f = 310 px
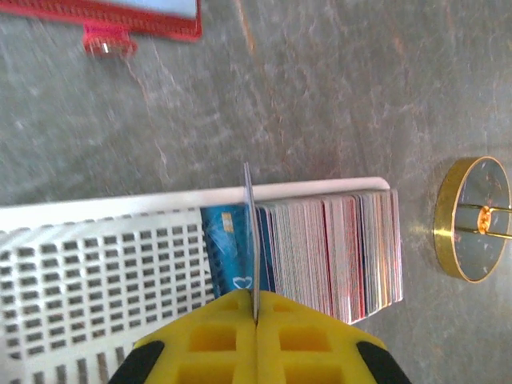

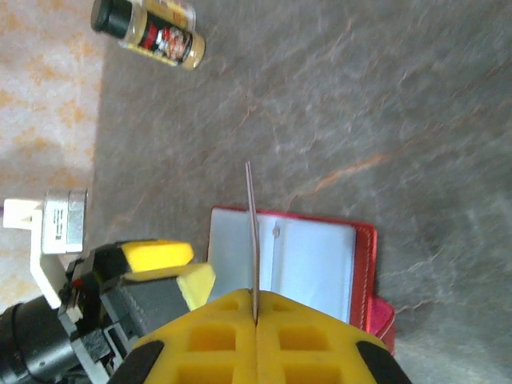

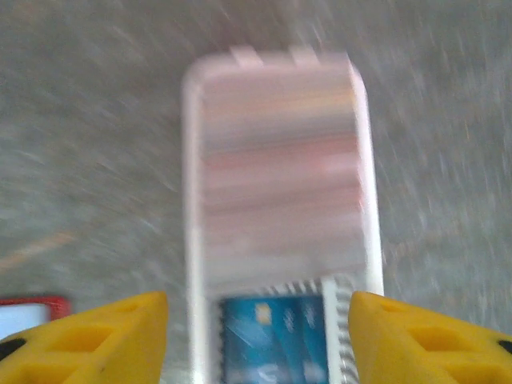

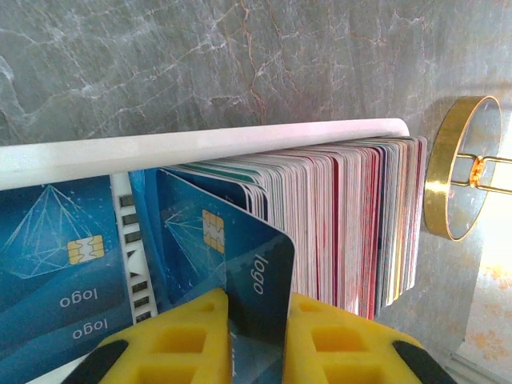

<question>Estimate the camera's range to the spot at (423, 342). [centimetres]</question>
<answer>40.8</answer>
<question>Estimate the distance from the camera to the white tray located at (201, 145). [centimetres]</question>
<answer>8.7</answer>
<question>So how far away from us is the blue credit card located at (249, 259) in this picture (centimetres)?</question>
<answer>7.8</answer>
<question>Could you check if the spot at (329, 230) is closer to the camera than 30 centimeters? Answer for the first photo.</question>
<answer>Yes.</answer>
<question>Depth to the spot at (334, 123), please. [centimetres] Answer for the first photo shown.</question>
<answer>26.2</answer>
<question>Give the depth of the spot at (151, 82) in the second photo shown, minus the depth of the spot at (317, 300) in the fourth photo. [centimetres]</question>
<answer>35.3</answer>
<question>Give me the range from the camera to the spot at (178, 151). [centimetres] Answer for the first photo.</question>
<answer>19.3</answer>
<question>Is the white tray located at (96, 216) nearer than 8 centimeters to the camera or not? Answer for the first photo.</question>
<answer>No.</answer>
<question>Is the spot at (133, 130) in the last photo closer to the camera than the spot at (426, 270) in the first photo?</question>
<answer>Yes.</answer>
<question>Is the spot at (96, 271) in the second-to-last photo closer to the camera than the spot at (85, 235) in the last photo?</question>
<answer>No.</answer>
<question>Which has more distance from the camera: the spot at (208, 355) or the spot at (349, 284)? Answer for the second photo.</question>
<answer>spot at (349, 284)</answer>
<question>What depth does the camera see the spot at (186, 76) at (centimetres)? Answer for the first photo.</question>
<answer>19.3</answer>
